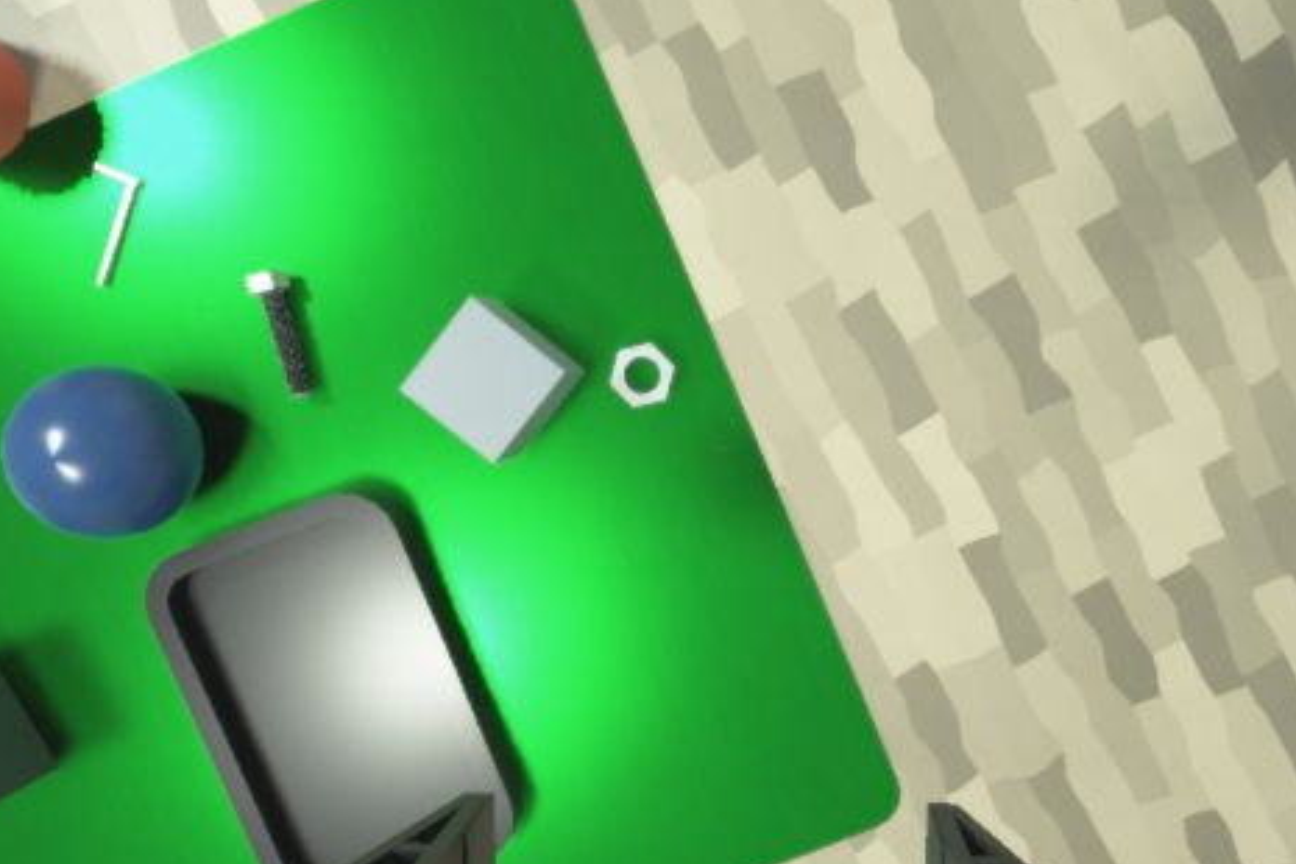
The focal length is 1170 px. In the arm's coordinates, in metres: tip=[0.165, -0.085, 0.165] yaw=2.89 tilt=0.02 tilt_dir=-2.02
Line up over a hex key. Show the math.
Hex key: at (121, 218)
Where the gripper would land: (753, 556)
Offset right in the image ≈ -0.216 m
Offset up in the image ≈ 0.113 m
Image right, in the arm's axes = (cos(yaw), sin(yaw)) = (cos(2.89), sin(2.89)) = (-0.969, 0.249)
Image up, in the arm's axes = (-sin(yaw), cos(yaw)) = (-0.249, -0.969)
Move = offset right × image right + offset up × image up = -0.216 × (-0.969, 0.249) + 0.113 × (-0.249, -0.969) = (0.181, -0.163) m
Target = tip + move = (0.165, -0.085) + (0.181, -0.163) = (0.346, -0.248) m
Distance to move = √(0.181² + (-0.163)²) = 0.244 m
Lined up to begin with (within 0.02 m)? 0.244 ≥ 0.02, so no
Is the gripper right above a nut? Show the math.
Nut: at (628, 388)
Where the gripper would land: (753, 556)
Offset right in the image ≈ -0.043 m
Offset up in the image ≈ 0.059 m
Image right, in the arm's axes = (cos(yaw), sin(yaw)) = (cos(2.89), sin(2.89)) = (-0.969, 0.249)
Image up, in the arm's axes = (-sin(yaw), cos(yaw)) = (-0.249, -0.969)
Move = offset right × image right + offset up × image up = -0.043 × (-0.969, 0.249) + 0.059 × (-0.249, -0.969) = (0.027, -0.068) m
Target = tip + move = (0.165, -0.085) + (0.027, -0.068) = (0.192, -0.153) m
Distance to move = √(0.027² + (-0.068)²) = 0.073 m
Lined up (within 0.02 m)? 0.073 ≥ 0.02, so no
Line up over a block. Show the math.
Block: at (491, 380)
Where the gripper would land: (753, 556)
Offset right in the image ≈ -0.083 m
Offset up in the image ≈ 0.061 m
Image right, in the arm's axes = (cos(yaw), sin(yaw)) = (cos(2.89), sin(2.89)) = (-0.969, 0.249)
Image up, in the arm's axes = (-sin(yaw), cos(yaw)) = (-0.249, -0.969)
Move = offset right × image right + offset up × image up = -0.083 × (-0.969, 0.249) + 0.061 × (-0.249, -0.969) = (0.065, -0.080) m
Target = tip + move = (0.165, -0.085) + (0.065, -0.080) = (0.230, -0.165) m
Distance to move = √(0.065² + (-0.080)²) = 0.103 m
Lined up to begin with (within 0.02 m)? 0.103 ≥ 0.02, so no
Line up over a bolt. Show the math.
Bolt: at (280, 327)
Where the gripper would land: (753, 556)
Offset right in the image ≈ -0.160 m
Offset up in the image ≈ 0.078 m
Image right, in the arm's axes = (cos(yaw), sin(yaw)) = (cos(2.89), sin(2.89)) = (-0.969, 0.249)
Image up, in the arm's axes = (-sin(yaw), cos(yaw)) = (-0.249, -0.969)
Move = offset right × image right + offset up × image up = -0.160 × (-0.969, 0.249) + 0.078 × (-0.249, -0.969) = (0.136, -0.115) m
Target = tip + move = (0.165, -0.085) + (0.136, -0.115) = (0.301, -0.200) m
Distance to move = √(0.136² + (-0.115)²) = 0.178 m
Lined up to begin with (within 0.02 m)? 0.178 ≥ 0.02, so no
